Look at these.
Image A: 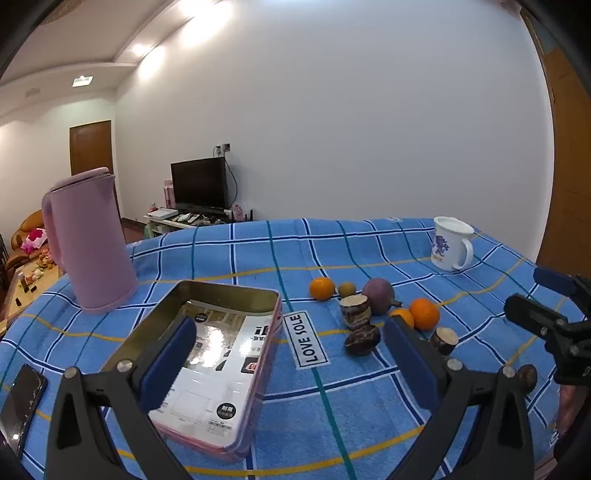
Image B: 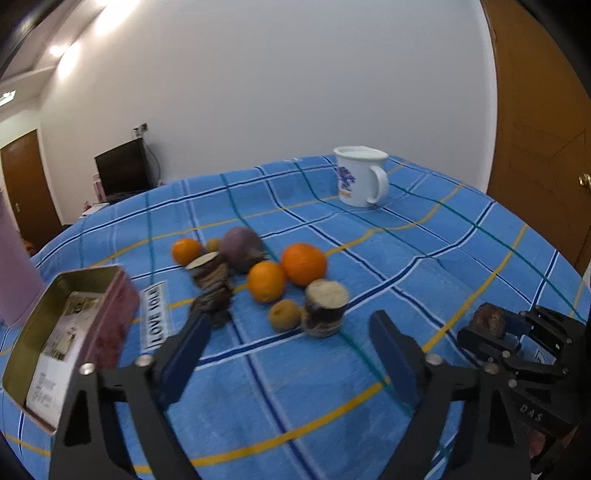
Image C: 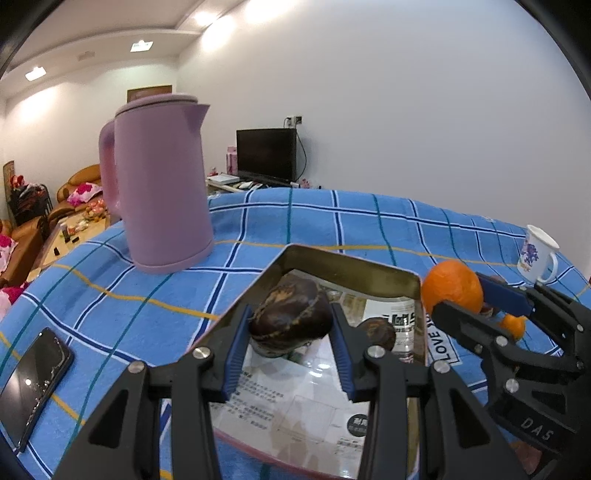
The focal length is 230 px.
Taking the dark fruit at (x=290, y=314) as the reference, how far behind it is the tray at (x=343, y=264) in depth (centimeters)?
14
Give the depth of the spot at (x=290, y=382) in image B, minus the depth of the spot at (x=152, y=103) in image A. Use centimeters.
-188
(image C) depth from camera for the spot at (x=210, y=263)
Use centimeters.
30
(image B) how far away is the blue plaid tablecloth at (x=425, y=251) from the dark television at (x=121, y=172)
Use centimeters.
212
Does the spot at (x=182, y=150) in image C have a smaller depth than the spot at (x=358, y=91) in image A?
yes
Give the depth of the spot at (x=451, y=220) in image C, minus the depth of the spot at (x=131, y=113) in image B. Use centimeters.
-90
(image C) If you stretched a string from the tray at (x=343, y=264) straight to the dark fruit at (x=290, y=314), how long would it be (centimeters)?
16
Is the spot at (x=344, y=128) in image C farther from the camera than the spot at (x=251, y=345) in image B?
yes
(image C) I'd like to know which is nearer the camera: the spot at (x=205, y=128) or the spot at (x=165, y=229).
spot at (x=165, y=229)
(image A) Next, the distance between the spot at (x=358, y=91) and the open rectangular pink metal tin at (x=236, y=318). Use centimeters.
146
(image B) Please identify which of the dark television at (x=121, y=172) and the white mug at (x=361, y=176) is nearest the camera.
white mug
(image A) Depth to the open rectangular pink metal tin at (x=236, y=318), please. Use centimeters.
29
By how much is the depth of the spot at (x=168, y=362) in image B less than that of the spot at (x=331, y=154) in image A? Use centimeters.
130
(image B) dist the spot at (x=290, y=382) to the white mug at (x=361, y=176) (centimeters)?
33
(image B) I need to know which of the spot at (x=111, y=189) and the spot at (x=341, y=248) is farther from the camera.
spot at (x=111, y=189)
